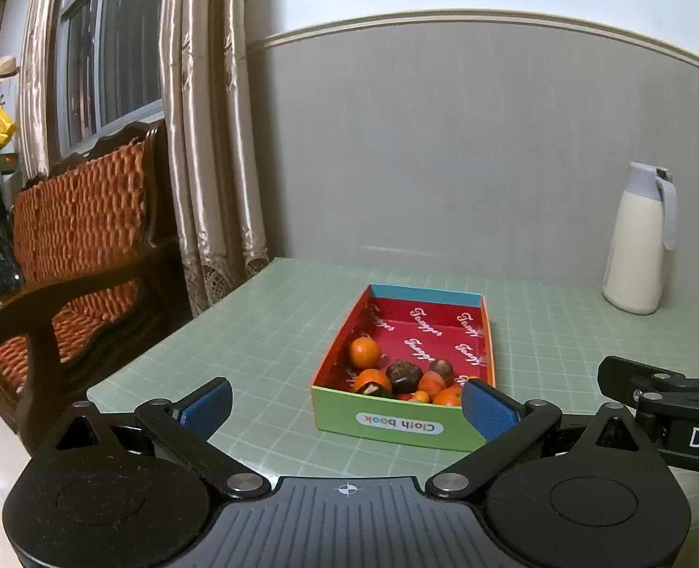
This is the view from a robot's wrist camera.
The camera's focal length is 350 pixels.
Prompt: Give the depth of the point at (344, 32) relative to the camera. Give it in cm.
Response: I'd say 63.0 cm.

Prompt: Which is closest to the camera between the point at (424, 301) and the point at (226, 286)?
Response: The nearer one is the point at (424, 301).

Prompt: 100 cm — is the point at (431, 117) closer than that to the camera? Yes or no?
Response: yes

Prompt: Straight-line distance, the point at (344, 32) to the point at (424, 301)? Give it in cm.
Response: 60.7 cm

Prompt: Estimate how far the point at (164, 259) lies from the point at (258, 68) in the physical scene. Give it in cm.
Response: 53.3 cm or so.

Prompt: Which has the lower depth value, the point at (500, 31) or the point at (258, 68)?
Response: The point at (500, 31) is closest.

